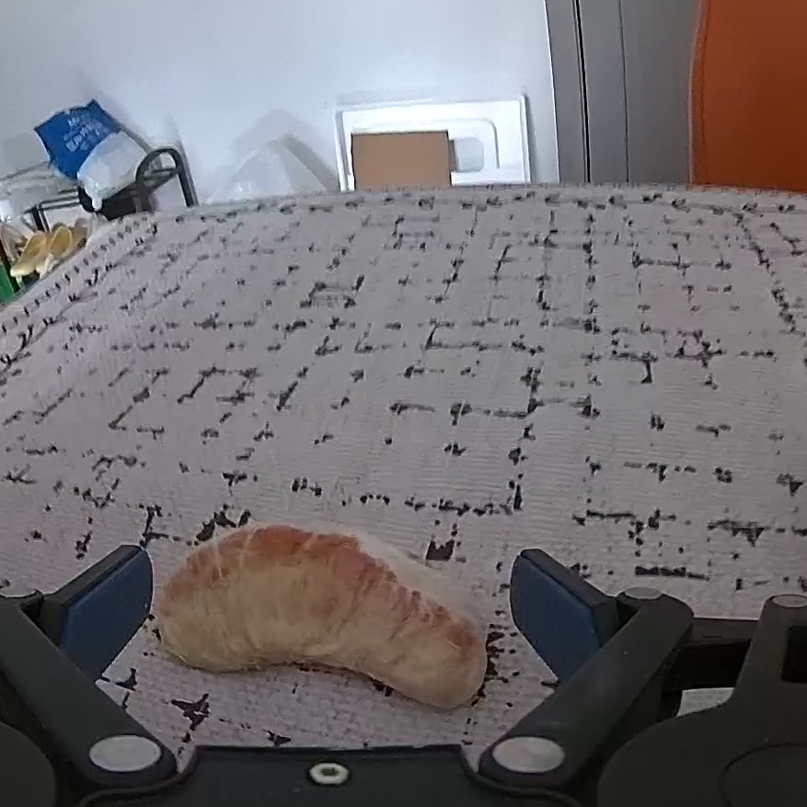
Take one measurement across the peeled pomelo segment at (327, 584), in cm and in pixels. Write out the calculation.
Physical size: about 3.6 cm
Endpoints: (315, 668), (336, 530)
Apparent size = sqrt((336 - 315)^2 + (668 - 530)^2) = 140 px
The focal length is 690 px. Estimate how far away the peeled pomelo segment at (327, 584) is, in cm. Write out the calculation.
Distance = focal length * physical size / apparent size = 690 * 3.6 / 140 = 17.7 cm
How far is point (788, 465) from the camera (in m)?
0.179
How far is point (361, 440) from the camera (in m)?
0.225
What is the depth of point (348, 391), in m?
0.251
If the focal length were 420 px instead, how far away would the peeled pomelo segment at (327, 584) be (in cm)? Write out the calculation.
Distance = focal length * physical size / apparent size = 420 * 3.6 / 140 = 10.8 cm
